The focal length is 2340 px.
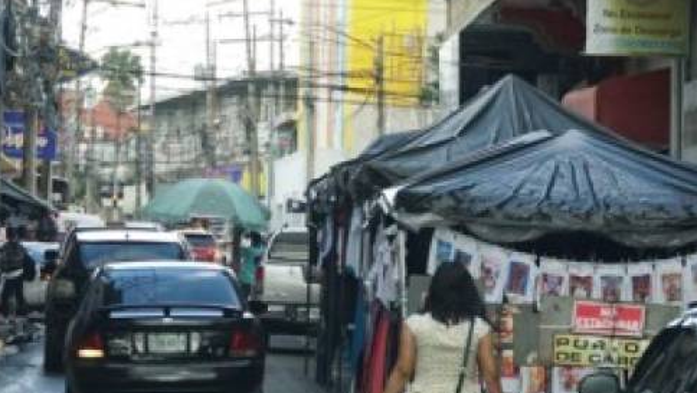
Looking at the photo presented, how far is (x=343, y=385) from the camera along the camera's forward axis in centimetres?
2713

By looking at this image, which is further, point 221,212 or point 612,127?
point 221,212

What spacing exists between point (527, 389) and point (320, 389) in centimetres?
888

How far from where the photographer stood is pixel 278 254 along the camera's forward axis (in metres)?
38.3

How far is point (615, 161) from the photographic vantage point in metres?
21.3

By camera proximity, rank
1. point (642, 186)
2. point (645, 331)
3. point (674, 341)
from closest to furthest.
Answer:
point (674, 341)
point (645, 331)
point (642, 186)

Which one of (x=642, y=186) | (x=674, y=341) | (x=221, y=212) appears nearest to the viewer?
(x=674, y=341)

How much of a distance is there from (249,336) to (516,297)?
10.7ft

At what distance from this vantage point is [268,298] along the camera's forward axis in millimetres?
36198

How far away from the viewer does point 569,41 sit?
37386 millimetres

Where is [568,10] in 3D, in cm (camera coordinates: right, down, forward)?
(334, -283, 3586)

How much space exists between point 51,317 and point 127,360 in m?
9.26

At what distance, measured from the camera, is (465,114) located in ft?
81.0

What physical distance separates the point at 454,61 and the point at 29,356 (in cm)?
1449

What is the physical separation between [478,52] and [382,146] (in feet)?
60.5

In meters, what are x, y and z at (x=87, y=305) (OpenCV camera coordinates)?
(-2.62, 1.09, 23.34)

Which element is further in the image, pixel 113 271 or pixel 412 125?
pixel 412 125

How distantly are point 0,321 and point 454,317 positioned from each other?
31.7 metres

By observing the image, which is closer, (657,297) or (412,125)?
(657,297)

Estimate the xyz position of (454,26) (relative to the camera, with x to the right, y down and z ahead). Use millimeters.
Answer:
(1873, -3010, 41662)

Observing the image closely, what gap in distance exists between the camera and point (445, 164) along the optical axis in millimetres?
22078

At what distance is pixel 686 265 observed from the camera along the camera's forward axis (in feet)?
68.7

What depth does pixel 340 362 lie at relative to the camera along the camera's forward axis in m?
27.3
